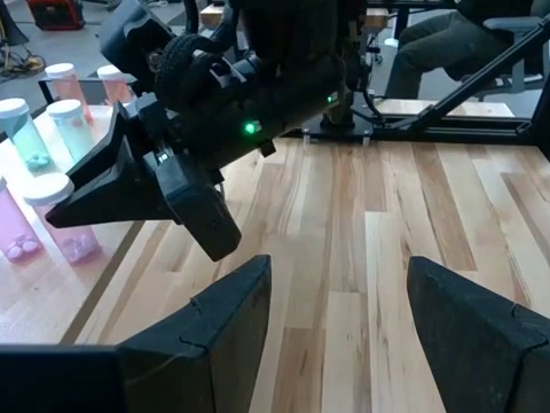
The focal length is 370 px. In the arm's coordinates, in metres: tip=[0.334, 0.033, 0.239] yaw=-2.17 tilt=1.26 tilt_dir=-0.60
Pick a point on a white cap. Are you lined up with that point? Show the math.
White cap: pixel (8, 108)
Where the gripper would land if it went straight down: below the picture
Offset right in the picture ≈ -0.280 m
Offset up in the picture ≈ 0.235 m
Picture right, in the arm's axes = (cos(yaw), sin(yaw)) = (cos(-2.17), sin(-2.17)) = (-0.564, -0.826)
Picture up, in the arm's axes = (-sin(yaw), cos(yaw)) = (0.826, -0.564)
Move = offset right · picture right + offset up · picture up = -0.280 · (-0.564, -0.826) + 0.235 · (0.826, -0.564) = (0.352, 0.099) m
Goal = tip + move = (0.334, 0.033) + (0.352, 0.099) = (0.686, 0.132) m
Distance to move = √(0.352² + 0.099²) = 0.366 m
Lined up (within 0.02 m)? 0.366 ≥ 0.02, so no
